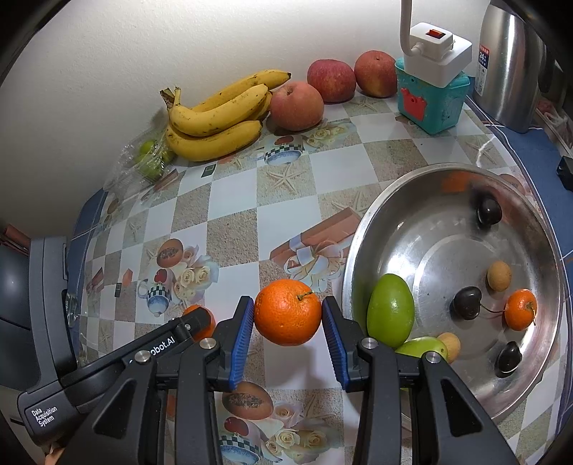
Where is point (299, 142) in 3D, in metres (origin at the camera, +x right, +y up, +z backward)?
(0.018, 0.134, -0.260)

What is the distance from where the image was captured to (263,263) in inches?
8.36

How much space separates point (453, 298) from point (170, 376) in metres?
0.20

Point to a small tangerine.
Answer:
(520,309)

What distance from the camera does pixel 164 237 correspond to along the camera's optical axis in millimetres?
275

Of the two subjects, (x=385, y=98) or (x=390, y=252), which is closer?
(x=390, y=252)

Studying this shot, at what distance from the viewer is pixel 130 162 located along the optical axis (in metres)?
0.39

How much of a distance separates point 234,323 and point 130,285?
0.903ft

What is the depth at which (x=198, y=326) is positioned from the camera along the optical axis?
16.6cm

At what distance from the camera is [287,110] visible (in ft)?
0.77

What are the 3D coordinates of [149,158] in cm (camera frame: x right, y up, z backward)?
(-23.1, 14.9, -29.9)

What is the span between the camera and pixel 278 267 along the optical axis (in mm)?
206

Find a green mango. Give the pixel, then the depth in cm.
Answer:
(390, 311), 13.3 cm

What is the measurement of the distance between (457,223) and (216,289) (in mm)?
253

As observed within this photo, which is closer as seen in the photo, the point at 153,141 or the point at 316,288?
the point at 316,288

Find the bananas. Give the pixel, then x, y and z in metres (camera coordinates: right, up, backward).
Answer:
(218, 118), at (-0.090, 0.174, -0.253)

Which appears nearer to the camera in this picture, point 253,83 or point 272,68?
point 253,83

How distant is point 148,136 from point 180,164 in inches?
5.85

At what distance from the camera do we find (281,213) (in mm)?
226

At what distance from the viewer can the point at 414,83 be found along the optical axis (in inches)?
6.48

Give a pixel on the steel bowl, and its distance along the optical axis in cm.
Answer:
(362, 265), 15.8 cm
